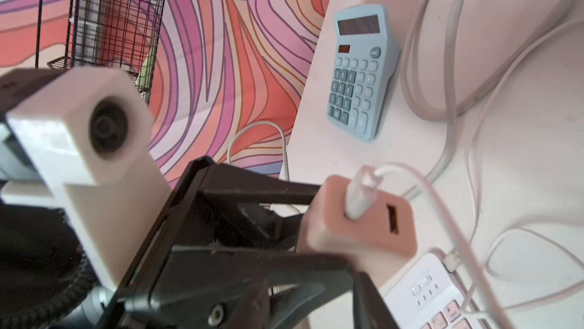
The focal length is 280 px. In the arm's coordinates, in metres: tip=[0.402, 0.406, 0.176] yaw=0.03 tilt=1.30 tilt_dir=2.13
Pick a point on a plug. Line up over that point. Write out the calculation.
Plug: at (374, 239)
Going straight down, the gripper lands at: (554, 296)
Offset right in the picture ≈ 0.004 m
Offset up in the picture ≈ 0.017 m
Picture right, in the arm's axes = (cos(yaw), sin(yaw)) = (cos(0.03), sin(0.03)) = (1.000, 0.030)
Picture up, in the arm's axes = (-sin(yaw), cos(yaw)) = (-0.030, 1.000)
Move = offset right × picture right + offset up × picture up = 0.004 × (1.000, 0.030) + 0.017 × (-0.030, 1.000) = (0.003, 0.017) m
New position = tip + move = (0.402, 0.406) + (0.003, 0.017) = (0.405, 0.423) m
Distance to move = √(0.003² + 0.017²) = 0.017 m
Lined up before moving (within 0.02 m)? 0.017 < 0.02, so yes
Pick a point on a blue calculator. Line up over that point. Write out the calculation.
Blue calculator: at (366, 59)
Going straight down, the gripper lands at: (554, 296)
Offset right in the picture ≈ -0.101 m
Offset up in the picture ≈ 0.238 m
Picture right, in the arm's axes = (cos(yaw), sin(yaw)) = (cos(0.03), sin(0.03)) = (1.000, 0.030)
Picture up, in the arm's axes = (-sin(yaw), cos(yaw)) = (-0.030, 1.000)
Move = offset right × picture right + offset up × picture up = -0.101 × (1.000, 0.030) + 0.238 × (-0.030, 1.000) = (-0.108, 0.235) m
New position = tip + move = (0.402, 0.406) + (-0.108, 0.235) = (0.294, 0.641) m
Distance to move = √((-0.108)² + 0.235²) = 0.259 m
Lined up before moving (within 0.02 m)? 0.259 ≥ 0.02, so no
